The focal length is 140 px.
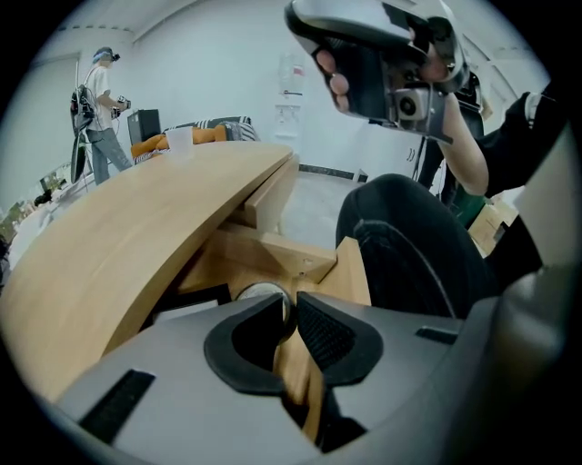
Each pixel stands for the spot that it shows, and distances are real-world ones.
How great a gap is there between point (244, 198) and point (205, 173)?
0.306ft

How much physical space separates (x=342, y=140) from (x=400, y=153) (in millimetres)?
660

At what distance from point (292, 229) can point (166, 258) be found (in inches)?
29.39

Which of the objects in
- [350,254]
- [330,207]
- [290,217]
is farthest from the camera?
[330,207]

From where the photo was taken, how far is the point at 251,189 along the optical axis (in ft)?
0.56

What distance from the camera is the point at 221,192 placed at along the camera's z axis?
136 mm

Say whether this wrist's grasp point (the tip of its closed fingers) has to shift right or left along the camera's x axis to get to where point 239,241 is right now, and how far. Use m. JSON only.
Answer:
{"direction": "left", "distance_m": 0.065}

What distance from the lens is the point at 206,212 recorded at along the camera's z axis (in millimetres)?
108

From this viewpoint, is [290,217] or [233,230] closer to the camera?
[233,230]

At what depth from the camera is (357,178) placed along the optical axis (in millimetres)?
1556

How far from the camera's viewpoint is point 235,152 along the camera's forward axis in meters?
0.32

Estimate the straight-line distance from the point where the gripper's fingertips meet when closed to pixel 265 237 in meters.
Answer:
0.07

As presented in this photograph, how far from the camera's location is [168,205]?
0.11 metres

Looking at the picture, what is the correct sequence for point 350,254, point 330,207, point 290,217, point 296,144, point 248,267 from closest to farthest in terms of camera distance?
1. point 350,254
2. point 248,267
3. point 290,217
4. point 330,207
5. point 296,144

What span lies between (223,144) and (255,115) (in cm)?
134.3

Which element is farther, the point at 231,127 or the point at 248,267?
the point at 231,127

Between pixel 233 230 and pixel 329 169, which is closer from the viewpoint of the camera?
pixel 233 230

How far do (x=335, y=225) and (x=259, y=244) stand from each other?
0.78 meters

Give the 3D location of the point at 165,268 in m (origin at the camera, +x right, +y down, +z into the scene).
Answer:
(-0.077, 0.025, 0.067)

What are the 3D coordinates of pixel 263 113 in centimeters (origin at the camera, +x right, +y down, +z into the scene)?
(-29.3, -133.0, 127.7)

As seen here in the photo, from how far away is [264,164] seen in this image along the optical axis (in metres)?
0.23

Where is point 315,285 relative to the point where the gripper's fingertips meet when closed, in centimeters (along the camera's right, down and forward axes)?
(2.8, 2.4, 6.7)

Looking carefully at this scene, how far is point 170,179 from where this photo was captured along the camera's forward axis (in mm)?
164

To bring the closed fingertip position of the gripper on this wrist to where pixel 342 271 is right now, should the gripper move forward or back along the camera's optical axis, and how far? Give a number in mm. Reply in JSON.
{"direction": "forward", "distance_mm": 22}

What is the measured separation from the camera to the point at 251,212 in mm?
163

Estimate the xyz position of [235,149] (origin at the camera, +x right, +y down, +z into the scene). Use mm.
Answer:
(-155, -234, 355)

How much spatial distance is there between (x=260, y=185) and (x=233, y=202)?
0.241ft
